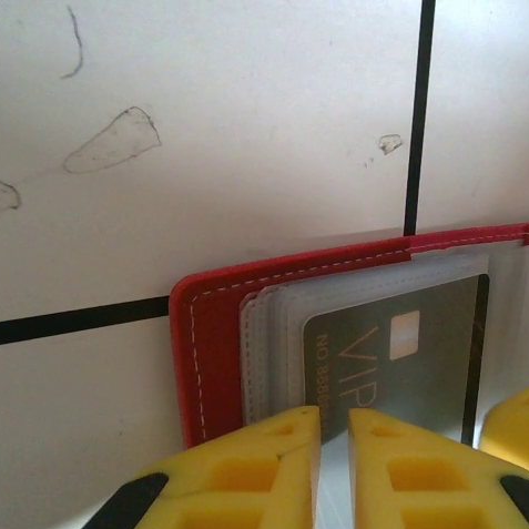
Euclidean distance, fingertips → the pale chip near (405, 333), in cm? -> 2.7 cm
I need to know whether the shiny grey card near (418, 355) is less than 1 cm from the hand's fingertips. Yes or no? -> no
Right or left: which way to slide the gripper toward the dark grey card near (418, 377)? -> right
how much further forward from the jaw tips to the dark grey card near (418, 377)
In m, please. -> 0.016 m
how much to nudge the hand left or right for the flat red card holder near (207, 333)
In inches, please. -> 0.9 in left
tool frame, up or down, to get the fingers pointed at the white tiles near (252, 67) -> up
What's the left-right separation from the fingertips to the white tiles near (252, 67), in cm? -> 1.5 cm left
